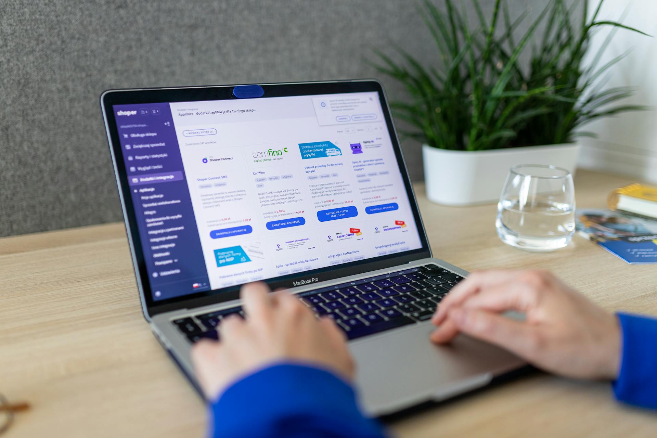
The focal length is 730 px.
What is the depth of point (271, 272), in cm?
60.7
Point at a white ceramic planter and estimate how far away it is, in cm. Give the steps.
Position in the image: (485, 170)
Edges: (426, 182), (578, 152)
Size in pixels = sqrt((578 - 426)^2 + (182 - 152)^2) = 155 px
Real size ≈ 19.1 cm
Depth = focal length * real size / size in pixels = 730 * 19.1 / 155 = 90.0 cm
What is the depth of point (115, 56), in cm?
78.9
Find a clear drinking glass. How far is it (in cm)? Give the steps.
Position in the image: (537, 208)
Edges: (531, 250), (542, 165)
Size in pixels = sqrt((542 - 531)^2 + (250 - 165)^2) = 86 px
Real size ≈ 8.8 cm
Depth = focal length * real size / size in pixels = 730 * 8.8 / 86 = 74.7 cm
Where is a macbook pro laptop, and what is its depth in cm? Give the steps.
Position in the image: (287, 224)
Edges: (100, 99), (504, 372)
Size in pixels = sqrt((504 - 100)^2 + (372 - 99)^2) = 488 px
Real size ≈ 40.8 cm
Depth = focal length * real size / size in pixels = 730 * 40.8 / 488 = 61.0 cm
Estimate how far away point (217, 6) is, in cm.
83.2
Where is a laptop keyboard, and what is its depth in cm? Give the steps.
Position in the image: (358, 303)
Edges: (179, 328), (460, 279)
Size in pixels = sqrt((460 - 179)^2 + (328 - 279)^2) = 285 px
Real size ≈ 22.8 cm
Depth = focal length * real size / size in pixels = 730 * 22.8 / 285 = 58.4 cm
